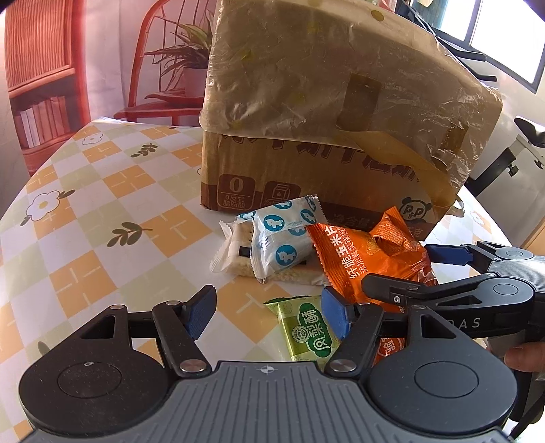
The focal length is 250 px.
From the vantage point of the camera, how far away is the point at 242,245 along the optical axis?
0.218 m

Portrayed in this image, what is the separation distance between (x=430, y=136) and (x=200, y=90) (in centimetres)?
58.8

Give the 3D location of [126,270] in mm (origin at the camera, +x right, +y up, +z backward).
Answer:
(-126, -35, -201)

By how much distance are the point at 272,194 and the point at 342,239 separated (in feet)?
0.285

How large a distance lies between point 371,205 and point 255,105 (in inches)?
6.20

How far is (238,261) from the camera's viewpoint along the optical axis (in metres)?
0.211

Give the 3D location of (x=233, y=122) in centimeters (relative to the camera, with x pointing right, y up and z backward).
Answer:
(-2.8, 8.9, -19.3)

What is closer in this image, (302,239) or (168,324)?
(168,324)

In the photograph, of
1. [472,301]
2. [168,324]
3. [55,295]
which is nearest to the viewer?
[168,324]

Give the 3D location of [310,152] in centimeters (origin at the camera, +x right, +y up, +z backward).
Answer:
(3.8, 6.9, -21.5)

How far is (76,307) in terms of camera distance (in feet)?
0.534

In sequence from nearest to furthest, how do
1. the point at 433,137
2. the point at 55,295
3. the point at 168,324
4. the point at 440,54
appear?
the point at 168,324 → the point at 440,54 → the point at 55,295 → the point at 433,137

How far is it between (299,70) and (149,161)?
0.809ft

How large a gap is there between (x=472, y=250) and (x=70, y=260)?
0.381 meters

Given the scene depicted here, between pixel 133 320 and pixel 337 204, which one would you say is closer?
pixel 133 320

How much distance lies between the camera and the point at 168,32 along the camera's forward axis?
42.3 cm

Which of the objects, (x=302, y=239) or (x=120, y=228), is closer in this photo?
(x=302, y=239)

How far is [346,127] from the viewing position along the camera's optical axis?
192mm

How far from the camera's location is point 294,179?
0.236 metres

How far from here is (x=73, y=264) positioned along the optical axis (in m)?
0.188

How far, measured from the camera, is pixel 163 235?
0.236m

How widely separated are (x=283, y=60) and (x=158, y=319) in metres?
0.182

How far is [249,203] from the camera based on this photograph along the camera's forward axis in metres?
0.257
